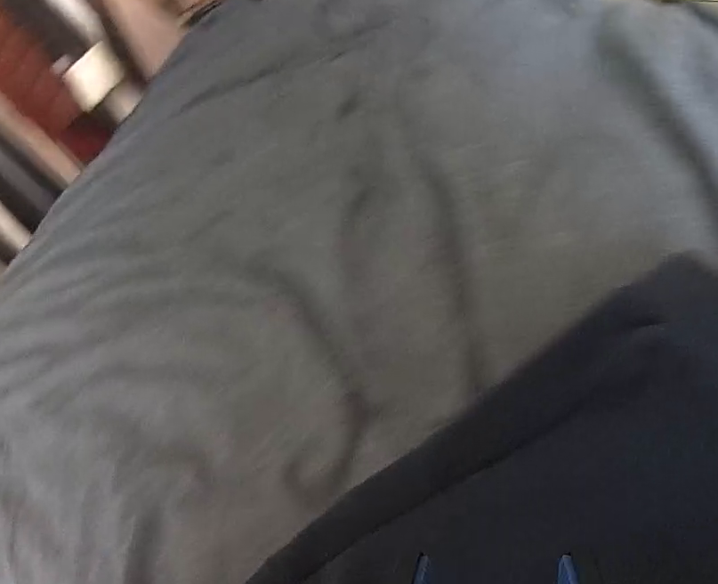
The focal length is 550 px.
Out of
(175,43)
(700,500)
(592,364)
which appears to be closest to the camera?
(700,500)

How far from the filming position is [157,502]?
0.296 metres

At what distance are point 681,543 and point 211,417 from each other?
0.262m

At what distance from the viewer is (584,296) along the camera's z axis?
0.211 metres

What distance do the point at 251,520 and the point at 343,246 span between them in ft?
0.532

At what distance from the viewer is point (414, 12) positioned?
48.2 centimetres

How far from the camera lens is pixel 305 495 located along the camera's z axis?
23.8 centimetres

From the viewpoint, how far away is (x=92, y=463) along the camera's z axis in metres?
0.369

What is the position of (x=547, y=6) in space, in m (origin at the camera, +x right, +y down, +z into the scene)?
(0.129, -0.233, 0.374)

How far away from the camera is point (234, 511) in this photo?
0.257 m

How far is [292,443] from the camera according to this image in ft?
0.862

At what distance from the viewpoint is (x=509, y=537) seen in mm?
149

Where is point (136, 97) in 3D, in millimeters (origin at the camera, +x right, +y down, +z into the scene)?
(-564, -496, 1222)

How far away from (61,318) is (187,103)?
1.459ft

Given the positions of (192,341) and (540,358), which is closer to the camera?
(540,358)

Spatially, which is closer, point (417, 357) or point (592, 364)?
point (592, 364)

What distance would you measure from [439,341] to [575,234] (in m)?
0.078

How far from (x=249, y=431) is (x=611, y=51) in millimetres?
318

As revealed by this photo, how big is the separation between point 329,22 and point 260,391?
512mm

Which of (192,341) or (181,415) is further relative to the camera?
(192,341)

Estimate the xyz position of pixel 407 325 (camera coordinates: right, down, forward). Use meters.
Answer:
(0.023, 0.016, 0.255)

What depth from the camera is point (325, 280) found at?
318 mm

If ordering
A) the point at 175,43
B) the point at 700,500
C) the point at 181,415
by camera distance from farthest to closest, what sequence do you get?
the point at 175,43 > the point at 181,415 > the point at 700,500
